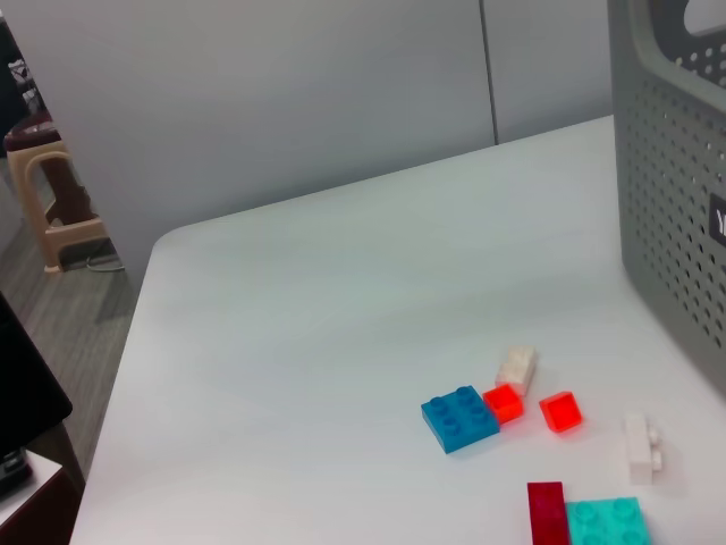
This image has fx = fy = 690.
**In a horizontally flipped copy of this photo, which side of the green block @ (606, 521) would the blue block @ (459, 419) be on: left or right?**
right

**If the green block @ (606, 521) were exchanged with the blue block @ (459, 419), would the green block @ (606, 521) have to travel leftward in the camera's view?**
yes

